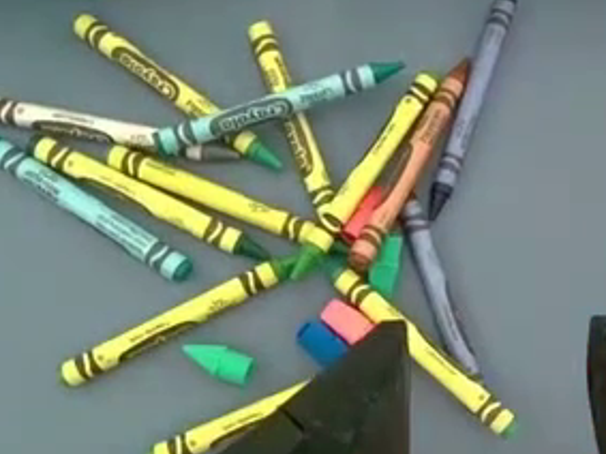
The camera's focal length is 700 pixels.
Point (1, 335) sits 10 inches from the camera.
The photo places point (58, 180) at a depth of 10 inches.
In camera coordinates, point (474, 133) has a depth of 10 inches.
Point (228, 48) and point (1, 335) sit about 5 inches from each other.
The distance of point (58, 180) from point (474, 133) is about 6 inches.
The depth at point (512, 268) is 10 inches.
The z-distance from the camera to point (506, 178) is 10 inches.
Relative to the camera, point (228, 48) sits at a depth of 11 inches.
